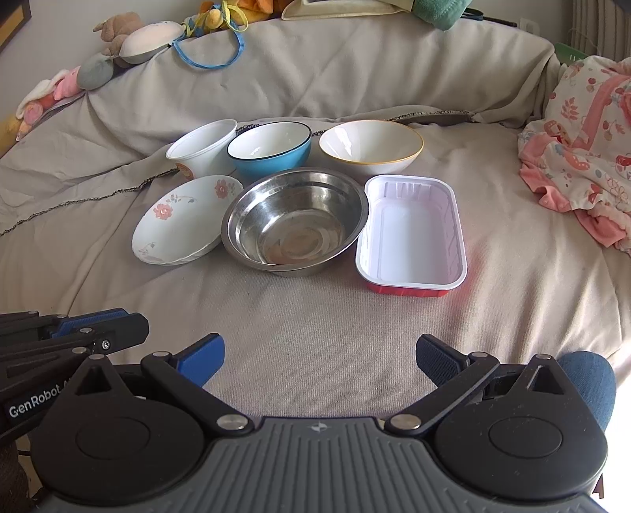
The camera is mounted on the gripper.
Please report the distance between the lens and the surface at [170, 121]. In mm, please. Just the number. 600
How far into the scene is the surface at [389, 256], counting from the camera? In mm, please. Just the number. 340
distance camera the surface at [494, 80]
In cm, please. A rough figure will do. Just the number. 52
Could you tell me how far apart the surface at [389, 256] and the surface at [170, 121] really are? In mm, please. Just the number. 625
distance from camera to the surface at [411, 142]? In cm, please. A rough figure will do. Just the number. 40
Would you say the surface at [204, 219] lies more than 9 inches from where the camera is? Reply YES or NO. YES
